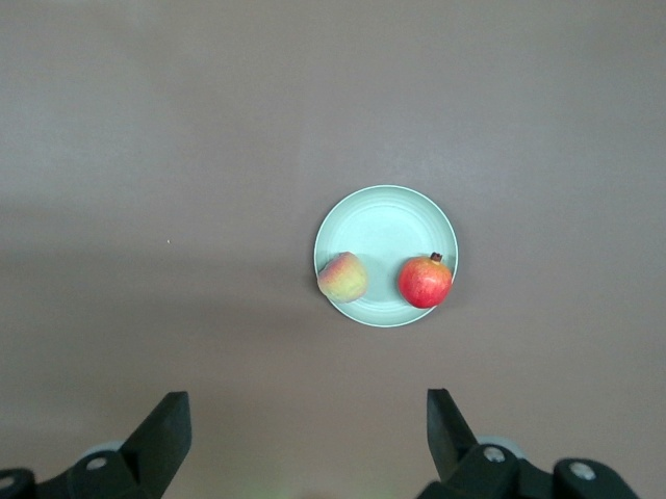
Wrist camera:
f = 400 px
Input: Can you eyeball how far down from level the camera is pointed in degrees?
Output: 83
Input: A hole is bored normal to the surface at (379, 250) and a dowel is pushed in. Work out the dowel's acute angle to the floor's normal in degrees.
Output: 1
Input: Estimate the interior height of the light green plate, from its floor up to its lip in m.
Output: 0.018
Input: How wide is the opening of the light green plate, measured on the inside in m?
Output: 0.212
